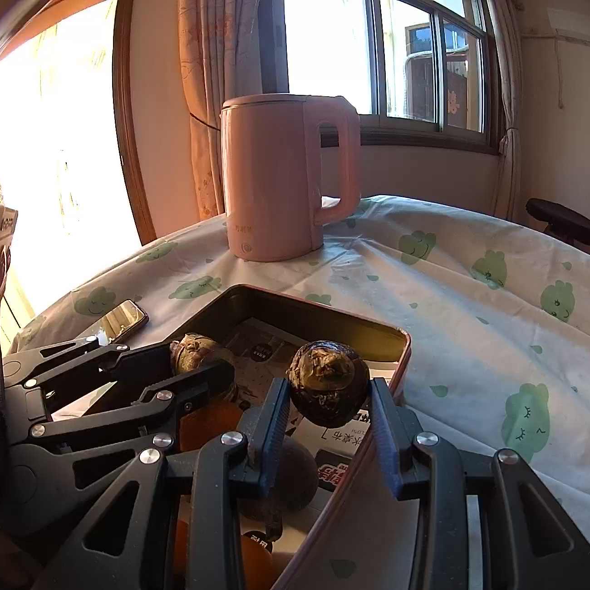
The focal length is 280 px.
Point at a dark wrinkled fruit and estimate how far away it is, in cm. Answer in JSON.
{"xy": [329, 386], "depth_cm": 10.9}
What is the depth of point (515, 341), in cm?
20.9
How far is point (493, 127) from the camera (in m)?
1.48
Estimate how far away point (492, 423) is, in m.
0.15
